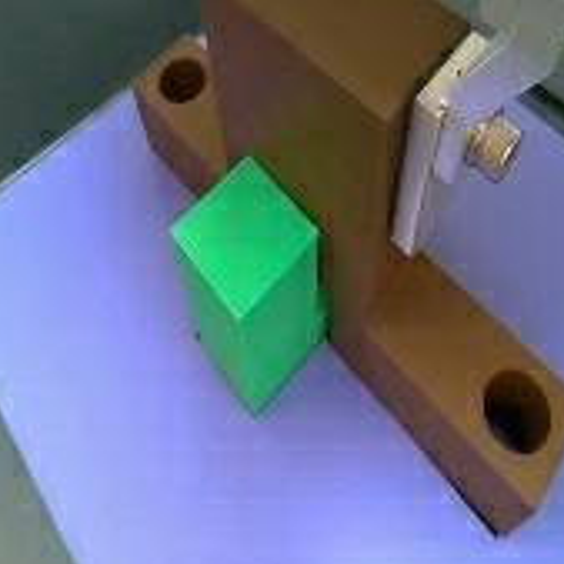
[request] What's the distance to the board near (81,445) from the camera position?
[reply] 0.18 meters
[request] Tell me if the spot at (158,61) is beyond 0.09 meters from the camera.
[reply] yes
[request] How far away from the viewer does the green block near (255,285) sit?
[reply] 0.14 meters
